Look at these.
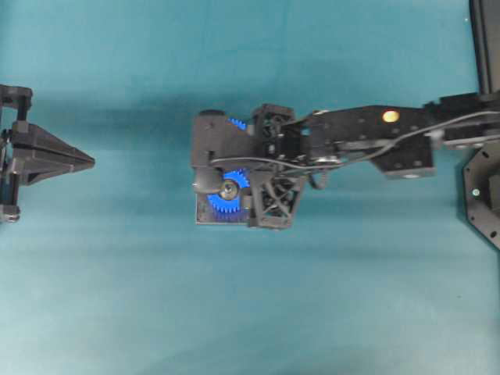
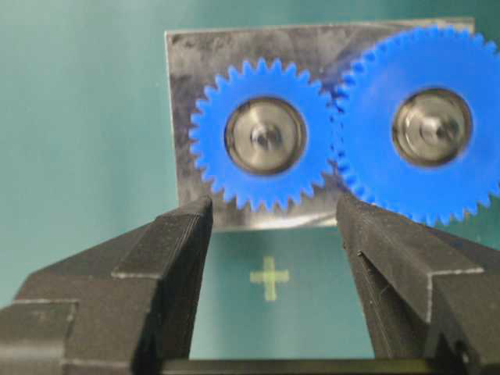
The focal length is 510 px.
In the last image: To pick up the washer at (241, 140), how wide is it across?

Around 0.035 meters.

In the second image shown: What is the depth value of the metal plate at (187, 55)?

Around 0.246 meters.

